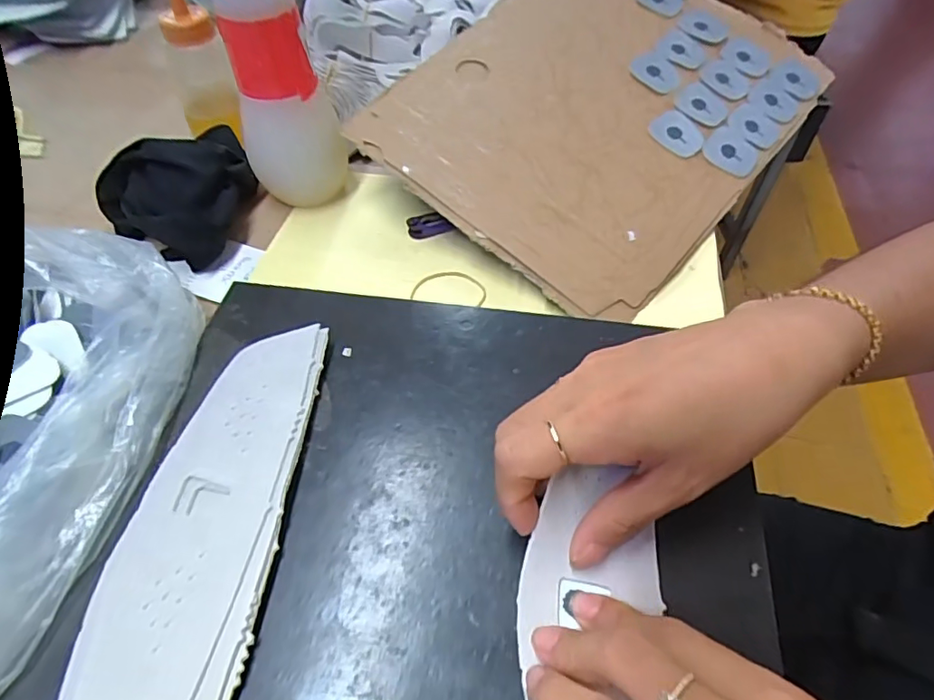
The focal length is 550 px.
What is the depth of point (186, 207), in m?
0.362
